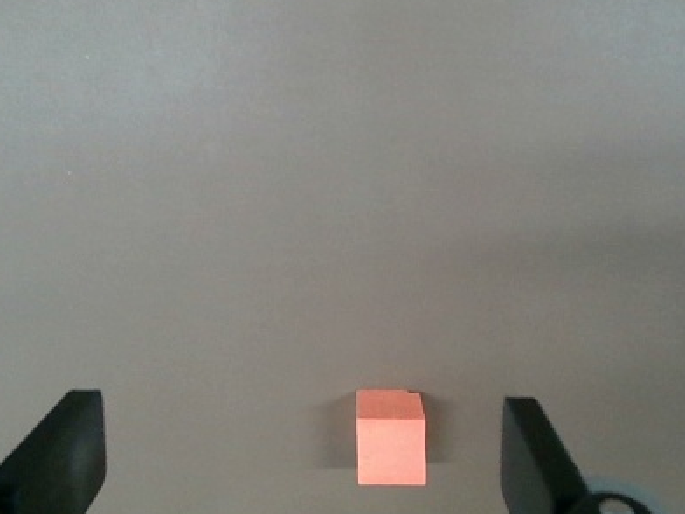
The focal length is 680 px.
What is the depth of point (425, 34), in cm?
60.6
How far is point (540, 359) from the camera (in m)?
0.641
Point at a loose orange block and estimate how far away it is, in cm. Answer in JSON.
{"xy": [392, 436], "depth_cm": 59.1}
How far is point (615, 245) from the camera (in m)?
0.627
